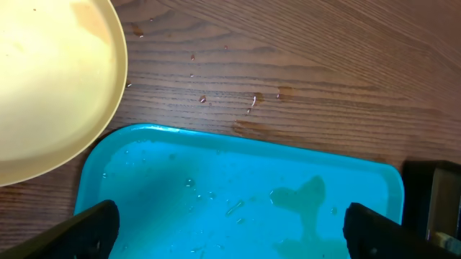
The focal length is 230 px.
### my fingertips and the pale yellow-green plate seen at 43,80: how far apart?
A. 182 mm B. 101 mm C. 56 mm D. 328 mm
A.

